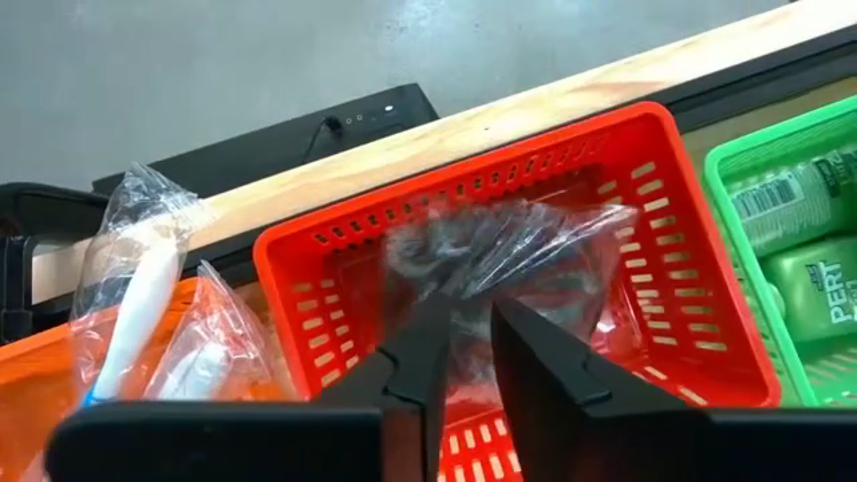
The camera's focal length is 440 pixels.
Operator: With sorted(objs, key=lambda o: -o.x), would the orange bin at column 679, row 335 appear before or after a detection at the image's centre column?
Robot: Before.
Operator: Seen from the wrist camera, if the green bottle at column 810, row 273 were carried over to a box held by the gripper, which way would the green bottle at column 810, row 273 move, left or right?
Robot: Left.
